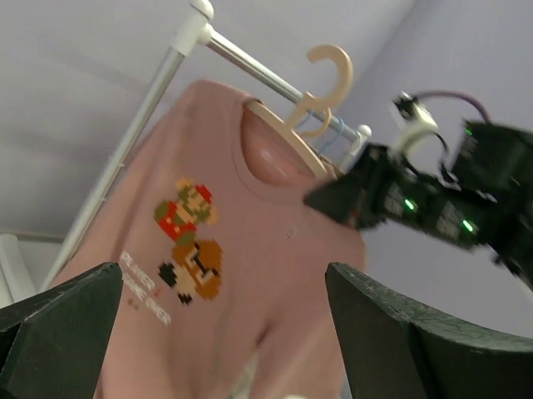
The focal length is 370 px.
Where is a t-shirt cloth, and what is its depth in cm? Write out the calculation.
Position in the image: (222, 254)
Edge pixels: (189, 86), (224, 398)
Apparent span = sqrt((224 - 189)^2 + (398 - 86)^2) = 314 px
Physical span: about 49.5 cm
Distance = focal length * physical span / apparent span = 370 * 49.5 / 314 = 58.3 cm
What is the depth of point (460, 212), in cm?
34.4
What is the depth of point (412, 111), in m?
0.38
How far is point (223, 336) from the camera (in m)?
0.58
